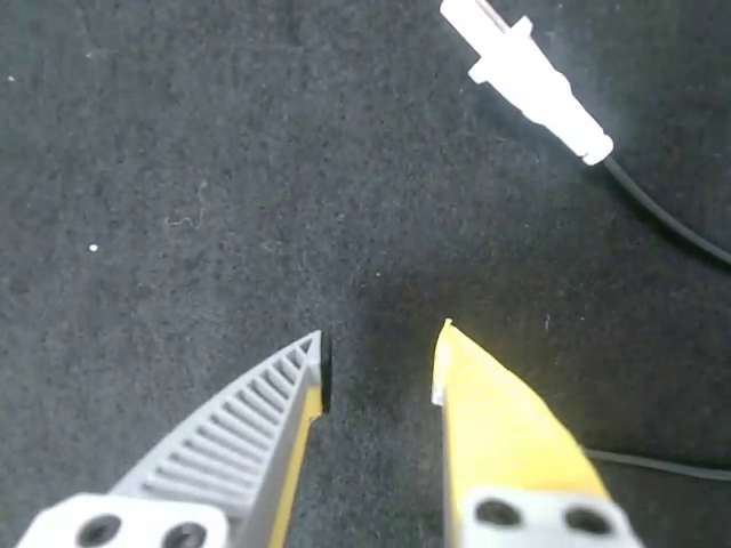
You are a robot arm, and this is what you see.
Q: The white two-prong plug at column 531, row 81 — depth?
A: The estimated depth of the white two-prong plug at column 531, row 81 from the camera is 11.8 cm.
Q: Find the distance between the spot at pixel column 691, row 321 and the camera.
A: Measured from the camera, the spot at pixel column 691, row 321 is 13.6 cm away.
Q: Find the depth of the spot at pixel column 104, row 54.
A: Along the camera's viewing axis, the spot at pixel column 104, row 54 is 14.0 cm out.
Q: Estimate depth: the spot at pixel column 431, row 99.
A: In camera coordinates, the spot at pixel column 431, row 99 has a depth of 13.5 cm.
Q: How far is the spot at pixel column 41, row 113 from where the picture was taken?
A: The distance from the camera to the spot at pixel column 41, row 113 is 14.2 cm.
